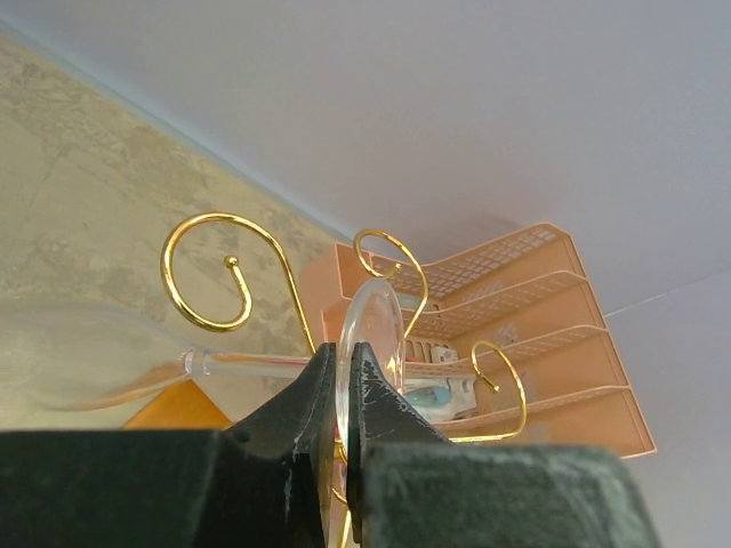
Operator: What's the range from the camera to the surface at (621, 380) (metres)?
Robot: roughly 0.588 m
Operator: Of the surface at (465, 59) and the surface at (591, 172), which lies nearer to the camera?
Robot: the surface at (465, 59)
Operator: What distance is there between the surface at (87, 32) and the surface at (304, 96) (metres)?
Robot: roughly 0.269 m
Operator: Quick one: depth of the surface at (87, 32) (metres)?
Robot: roughly 0.535 m
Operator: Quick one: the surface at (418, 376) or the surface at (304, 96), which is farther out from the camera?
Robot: the surface at (418, 376)
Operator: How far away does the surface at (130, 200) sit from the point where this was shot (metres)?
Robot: roughly 0.527 m
